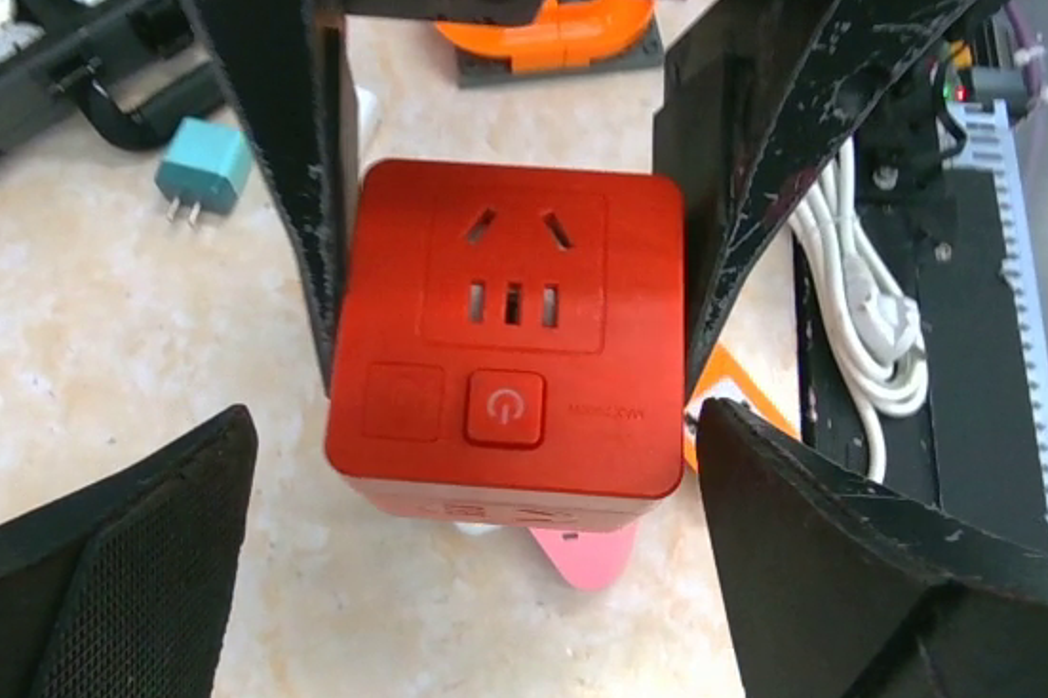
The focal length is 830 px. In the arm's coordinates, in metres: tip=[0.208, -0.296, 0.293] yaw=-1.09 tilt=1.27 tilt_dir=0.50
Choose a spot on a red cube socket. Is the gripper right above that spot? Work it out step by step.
Red cube socket: at (504, 404)
Where the gripper would land: (481, 420)
Error right in the picture: about 0.004 m
Error up in the picture: about -0.001 m
Picture right, in the arm's axes = (cos(yaw), sin(yaw)) = (cos(-1.09), sin(-1.09)) = (0.462, -0.887)
Picture up, in the arm's axes = (-sin(yaw), cos(yaw)) = (0.887, 0.462)
Move = error right * picture right + error up * picture up = 0.004 * (0.462, -0.887) + (-0.001) * (0.887, 0.462) = (0.001, -0.004) m
Target = tip + move = (0.208, -0.296) + (0.001, -0.004) = (0.209, -0.300) m
Distance to move = sqrt(0.001^2 + (-0.004)^2) = 0.004 m
Lined up (within 0.02 m)? 0.004 < 0.02, so yes
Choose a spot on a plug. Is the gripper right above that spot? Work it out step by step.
Plug: at (202, 175)
Where the gripper would land: (481, 420)
Error right in the picture: about -0.169 m
Error up in the picture: about 0.210 m
Picture right, in the arm's axes = (cos(yaw), sin(yaw)) = (cos(-1.09), sin(-1.09)) = (0.462, -0.887)
Picture up, in the arm's axes = (-sin(yaw), cos(yaw)) = (0.887, 0.462)
Move = error right * picture right + error up * picture up = -0.169 * (0.462, -0.887) + 0.210 * (0.887, 0.462) = (0.108, 0.247) m
Target = tip + move = (0.208, -0.296) + (0.108, 0.247) = (0.316, -0.049) m
Distance to move = sqrt(0.108^2 + 0.247^2) = 0.270 m
Lined up (within 0.02 m)? 0.270 >= 0.02, so no
